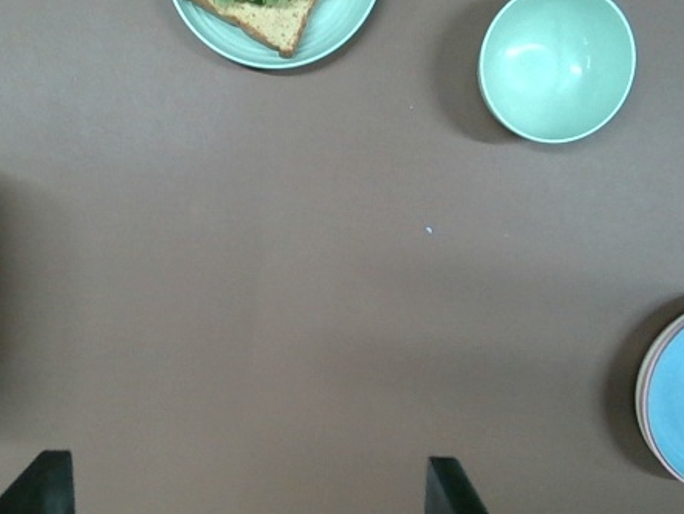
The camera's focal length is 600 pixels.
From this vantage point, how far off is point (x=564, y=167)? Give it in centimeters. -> 60.0
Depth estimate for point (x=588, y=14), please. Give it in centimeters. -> 54.5
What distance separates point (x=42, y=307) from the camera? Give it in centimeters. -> 57.1
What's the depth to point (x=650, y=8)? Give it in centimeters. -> 58.7
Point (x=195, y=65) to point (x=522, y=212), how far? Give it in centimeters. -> 34.4
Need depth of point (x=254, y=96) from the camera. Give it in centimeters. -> 56.4
